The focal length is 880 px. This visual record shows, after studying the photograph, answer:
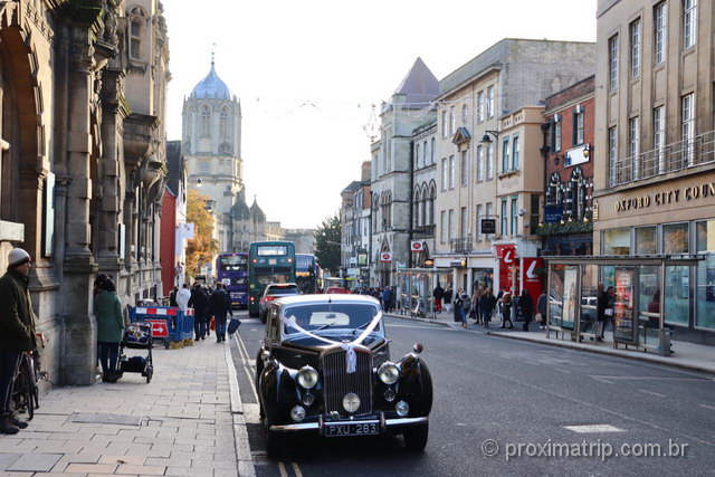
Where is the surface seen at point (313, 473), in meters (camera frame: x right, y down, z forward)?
(-0.44, 2.33, 8.77)

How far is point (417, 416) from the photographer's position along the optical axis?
9531 mm

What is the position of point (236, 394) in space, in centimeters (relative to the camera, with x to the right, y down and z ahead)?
(-187, 241, 1357)

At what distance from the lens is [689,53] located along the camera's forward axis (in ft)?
94.4

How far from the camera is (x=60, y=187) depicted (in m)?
14.3

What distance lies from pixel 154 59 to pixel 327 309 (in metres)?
24.5

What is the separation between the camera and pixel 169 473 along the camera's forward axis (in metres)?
8.02

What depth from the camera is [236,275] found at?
2194 inches

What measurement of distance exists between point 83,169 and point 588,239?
2837 cm

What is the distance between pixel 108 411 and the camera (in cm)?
1145

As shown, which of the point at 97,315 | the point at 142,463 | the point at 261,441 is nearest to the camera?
the point at 142,463

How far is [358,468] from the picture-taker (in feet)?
29.3

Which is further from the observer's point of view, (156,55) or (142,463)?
(156,55)

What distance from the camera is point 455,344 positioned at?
25891 mm

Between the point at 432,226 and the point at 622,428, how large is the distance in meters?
55.1

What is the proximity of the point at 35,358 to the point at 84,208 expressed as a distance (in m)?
4.66

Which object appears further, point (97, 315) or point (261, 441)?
point (97, 315)

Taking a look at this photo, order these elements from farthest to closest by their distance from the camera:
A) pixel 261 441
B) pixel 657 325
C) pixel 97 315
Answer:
1. pixel 657 325
2. pixel 97 315
3. pixel 261 441

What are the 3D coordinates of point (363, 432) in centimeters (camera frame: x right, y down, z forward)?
(6, 203, 923)

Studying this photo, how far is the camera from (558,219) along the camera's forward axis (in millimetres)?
40781

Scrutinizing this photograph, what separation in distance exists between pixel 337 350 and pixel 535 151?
3718 centimetres

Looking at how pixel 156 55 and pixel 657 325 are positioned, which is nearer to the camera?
pixel 657 325

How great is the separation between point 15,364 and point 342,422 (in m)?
3.59
